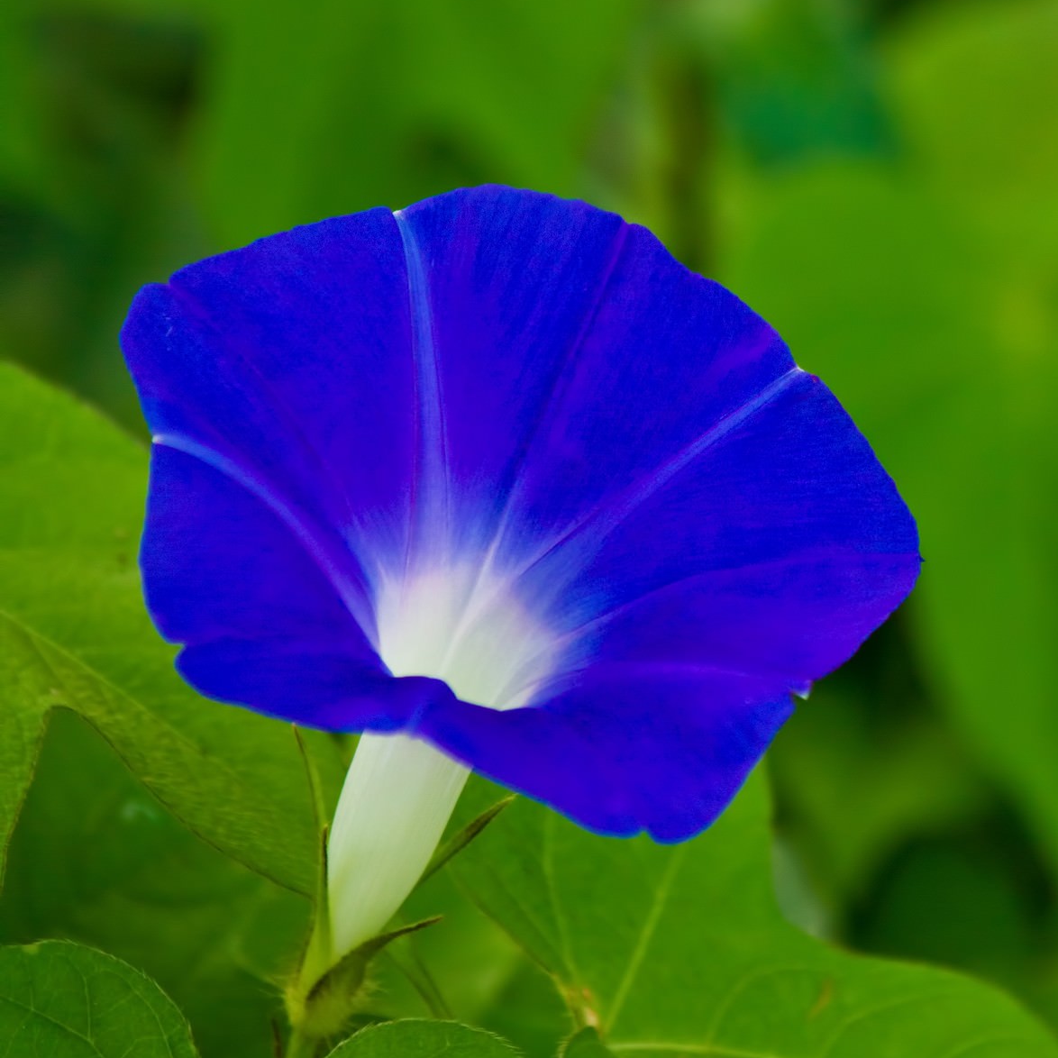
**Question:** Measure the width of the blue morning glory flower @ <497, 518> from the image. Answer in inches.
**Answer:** 2.1

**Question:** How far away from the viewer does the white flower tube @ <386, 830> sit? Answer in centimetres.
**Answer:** 20.4

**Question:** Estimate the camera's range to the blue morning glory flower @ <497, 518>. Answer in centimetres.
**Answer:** 20.9

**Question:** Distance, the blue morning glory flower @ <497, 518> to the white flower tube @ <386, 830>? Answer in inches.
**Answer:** 0.9

